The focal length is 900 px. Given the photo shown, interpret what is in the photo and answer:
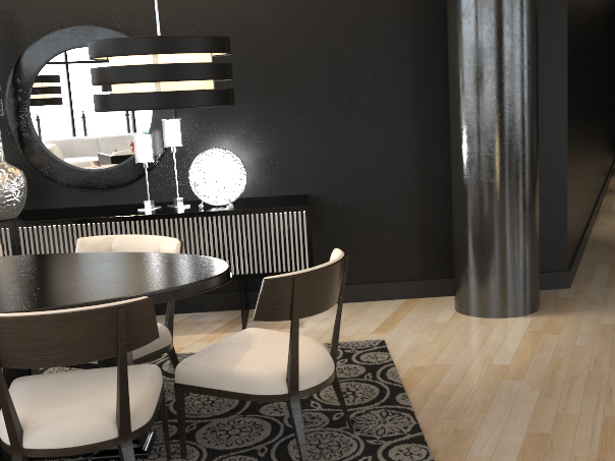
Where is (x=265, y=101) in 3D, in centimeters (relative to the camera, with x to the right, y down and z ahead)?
(-27, -85, 598)

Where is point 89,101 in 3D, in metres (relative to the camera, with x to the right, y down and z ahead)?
(-1.40, -0.83, 5.94)

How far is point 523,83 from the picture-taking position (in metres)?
5.35

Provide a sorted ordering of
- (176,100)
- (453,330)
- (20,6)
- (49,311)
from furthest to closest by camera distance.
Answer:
(20,6) → (453,330) → (176,100) → (49,311)

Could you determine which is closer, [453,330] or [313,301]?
[313,301]

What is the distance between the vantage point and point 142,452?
3695 millimetres

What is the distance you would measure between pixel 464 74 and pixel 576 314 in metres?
1.64

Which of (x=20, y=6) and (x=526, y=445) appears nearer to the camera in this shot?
(x=526, y=445)

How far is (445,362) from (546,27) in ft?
8.32

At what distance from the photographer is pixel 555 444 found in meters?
3.57

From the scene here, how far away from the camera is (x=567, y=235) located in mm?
6173

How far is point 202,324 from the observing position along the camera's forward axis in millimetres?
5859

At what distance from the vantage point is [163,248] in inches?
169

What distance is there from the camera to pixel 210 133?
6.00m

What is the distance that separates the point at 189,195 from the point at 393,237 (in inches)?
55.1

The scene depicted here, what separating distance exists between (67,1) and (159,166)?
1.17m

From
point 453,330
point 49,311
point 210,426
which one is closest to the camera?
point 49,311

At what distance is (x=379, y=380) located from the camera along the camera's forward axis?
4.46 m

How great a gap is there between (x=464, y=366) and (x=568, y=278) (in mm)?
1896

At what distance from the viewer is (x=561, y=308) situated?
5674mm

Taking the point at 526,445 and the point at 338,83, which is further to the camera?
the point at 338,83

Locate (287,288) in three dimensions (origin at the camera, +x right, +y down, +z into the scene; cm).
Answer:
(-7, 21, 331)

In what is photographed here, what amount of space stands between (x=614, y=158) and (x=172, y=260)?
38.6ft
